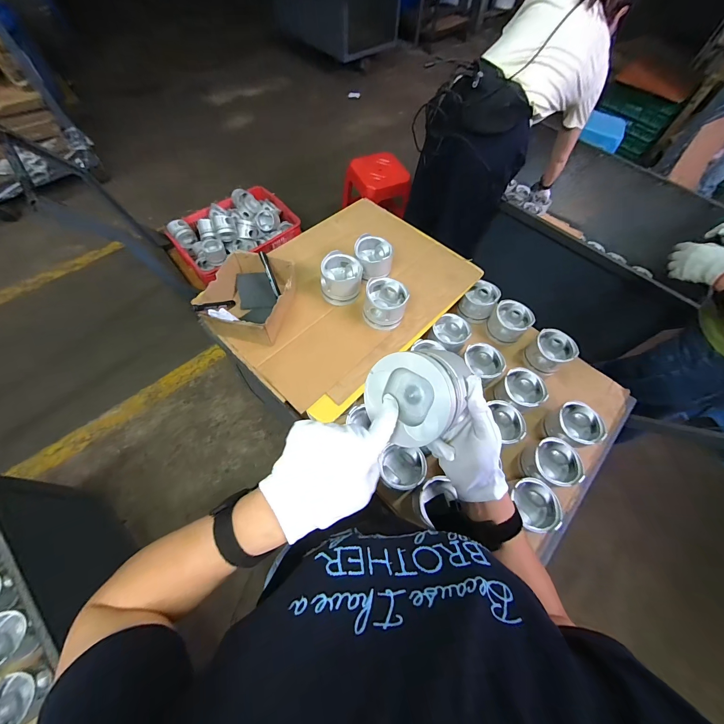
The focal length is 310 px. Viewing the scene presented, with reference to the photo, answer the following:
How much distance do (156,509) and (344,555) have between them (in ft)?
4.691

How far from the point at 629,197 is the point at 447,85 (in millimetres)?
1115

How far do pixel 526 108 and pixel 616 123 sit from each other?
1.350m

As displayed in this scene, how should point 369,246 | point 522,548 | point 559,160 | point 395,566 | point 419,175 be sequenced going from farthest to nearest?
1. point 559,160
2. point 419,175
3. point 369,246
4. point 522,548
5. point 395,566

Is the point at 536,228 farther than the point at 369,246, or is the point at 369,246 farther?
the point at 536,228

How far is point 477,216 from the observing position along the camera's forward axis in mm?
1123

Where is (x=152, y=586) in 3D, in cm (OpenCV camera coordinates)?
(-18.3, 19.6, 27.0)

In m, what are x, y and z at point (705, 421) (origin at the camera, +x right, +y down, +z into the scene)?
(1.584, 0.274, 1.432)

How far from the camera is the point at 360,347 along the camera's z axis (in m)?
0.756

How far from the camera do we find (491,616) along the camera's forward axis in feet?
0.746

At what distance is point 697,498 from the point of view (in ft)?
4.059

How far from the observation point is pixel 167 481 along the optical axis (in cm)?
134.9

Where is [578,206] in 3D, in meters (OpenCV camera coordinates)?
(1.184, -0.848, 1.697)

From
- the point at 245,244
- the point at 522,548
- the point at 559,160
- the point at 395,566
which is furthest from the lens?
the point at 245,244

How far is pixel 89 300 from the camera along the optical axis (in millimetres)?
1610

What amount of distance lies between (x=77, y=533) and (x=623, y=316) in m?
1.892

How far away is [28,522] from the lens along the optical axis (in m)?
0.716

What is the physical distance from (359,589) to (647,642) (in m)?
1.937

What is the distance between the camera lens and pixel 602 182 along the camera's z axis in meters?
1.519

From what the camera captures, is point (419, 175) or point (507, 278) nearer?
point (419, 175)

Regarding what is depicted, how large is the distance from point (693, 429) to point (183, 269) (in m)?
2.110

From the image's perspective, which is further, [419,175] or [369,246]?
[419,175]

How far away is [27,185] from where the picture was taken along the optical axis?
93.5 centimetres
